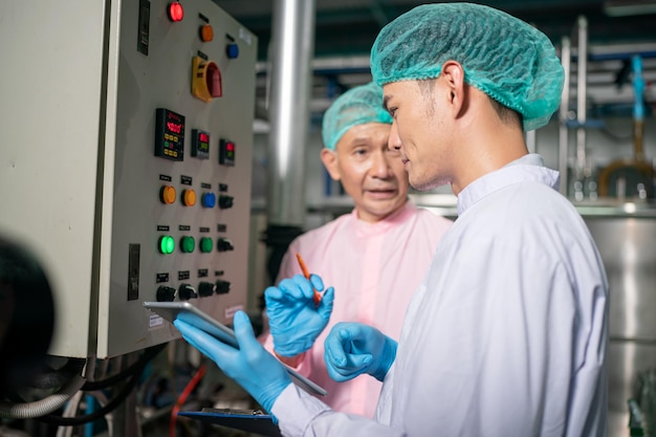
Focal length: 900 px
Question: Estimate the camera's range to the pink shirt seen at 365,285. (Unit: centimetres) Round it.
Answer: About 165 cm

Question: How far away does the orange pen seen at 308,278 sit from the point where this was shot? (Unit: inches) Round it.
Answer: About 58 in

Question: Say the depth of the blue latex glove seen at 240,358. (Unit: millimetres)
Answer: About 1193 mm

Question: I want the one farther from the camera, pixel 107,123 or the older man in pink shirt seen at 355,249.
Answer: The older man in pink shirt seen at 355,249

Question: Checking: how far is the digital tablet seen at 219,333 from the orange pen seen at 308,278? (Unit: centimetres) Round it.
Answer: About 30 cm

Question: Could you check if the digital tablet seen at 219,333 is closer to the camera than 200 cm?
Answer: Yes

